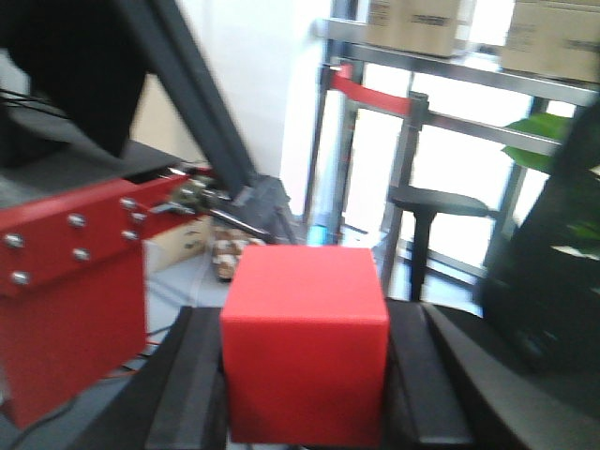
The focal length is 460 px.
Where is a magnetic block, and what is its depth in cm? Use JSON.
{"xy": [305, 322], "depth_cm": 8.5}
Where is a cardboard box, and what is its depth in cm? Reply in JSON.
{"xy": [432, 27], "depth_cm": 131.2}
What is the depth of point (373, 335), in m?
0.085
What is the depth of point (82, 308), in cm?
72.3
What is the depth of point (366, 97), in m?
1.348
